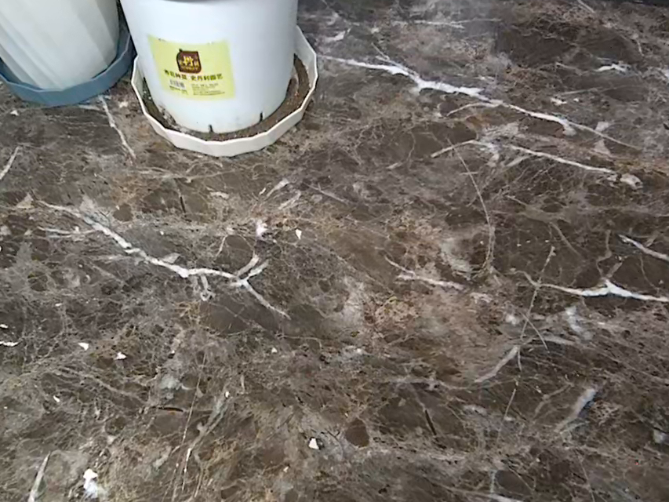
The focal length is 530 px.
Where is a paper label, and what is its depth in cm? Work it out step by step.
Location: (194, 68)
Endpoints: (155, 65), (231, 72)
Size in pixels = sqrt((231 - 155)**2 + (72 - 65)**2) = 76 px
Real size ~ 6.0 cm
Distance = focal length * real size / size in pixels = 530 * 6.0 / 76 = 41.8 cm
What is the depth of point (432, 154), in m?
0.45
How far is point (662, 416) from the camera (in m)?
0.35
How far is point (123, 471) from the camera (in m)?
0.35
